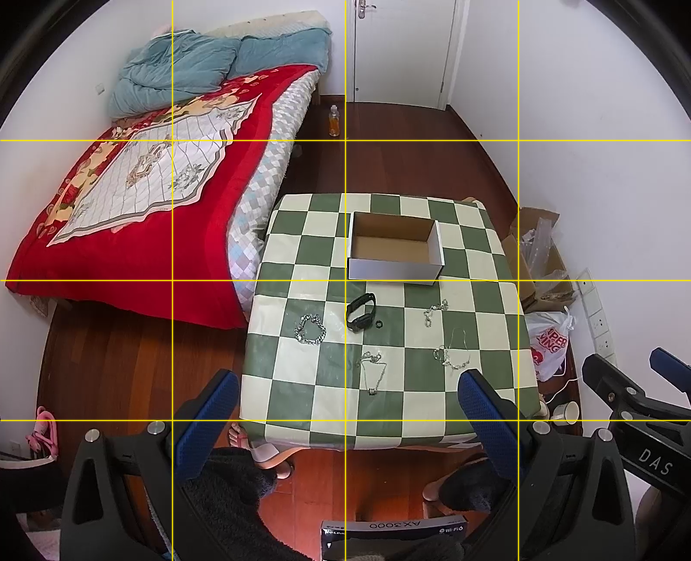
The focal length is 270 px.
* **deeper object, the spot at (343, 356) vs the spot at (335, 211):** the spot at (335, 211)
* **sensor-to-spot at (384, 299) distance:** 0.500 m
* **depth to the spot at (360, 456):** 0.691 m
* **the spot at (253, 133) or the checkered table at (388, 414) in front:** the checkered table at (388, 414)
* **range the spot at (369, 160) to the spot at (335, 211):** 1.034 m
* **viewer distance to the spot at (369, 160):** 1.478 m
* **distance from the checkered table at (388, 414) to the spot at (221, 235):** 0.489 m
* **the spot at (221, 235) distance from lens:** 0.531 m
